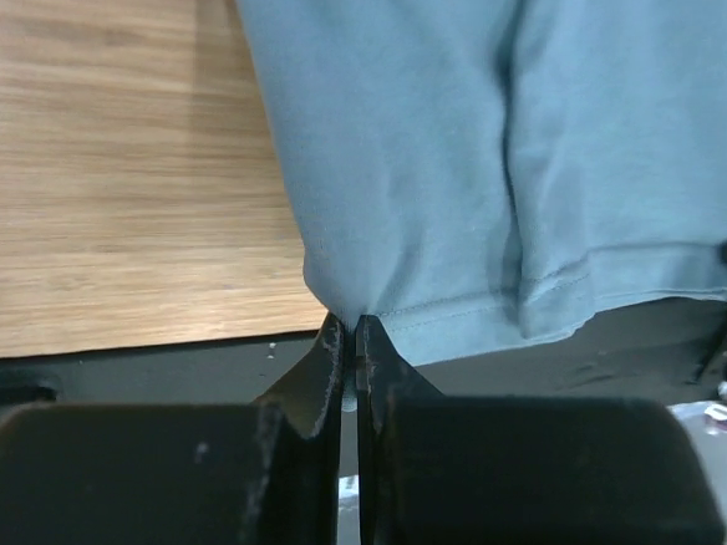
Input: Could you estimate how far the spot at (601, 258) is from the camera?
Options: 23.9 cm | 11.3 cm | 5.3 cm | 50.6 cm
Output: 23.9 cm
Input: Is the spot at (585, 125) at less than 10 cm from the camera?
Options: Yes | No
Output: No
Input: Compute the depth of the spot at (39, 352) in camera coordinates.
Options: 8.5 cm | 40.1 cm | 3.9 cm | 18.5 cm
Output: 18.5 cm
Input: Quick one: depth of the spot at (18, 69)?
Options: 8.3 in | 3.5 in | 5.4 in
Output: 5.4 in
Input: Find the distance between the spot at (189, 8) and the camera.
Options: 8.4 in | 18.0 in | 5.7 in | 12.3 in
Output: 5.7 in
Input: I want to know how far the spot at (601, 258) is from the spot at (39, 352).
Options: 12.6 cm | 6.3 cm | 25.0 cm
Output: 25.0 cm
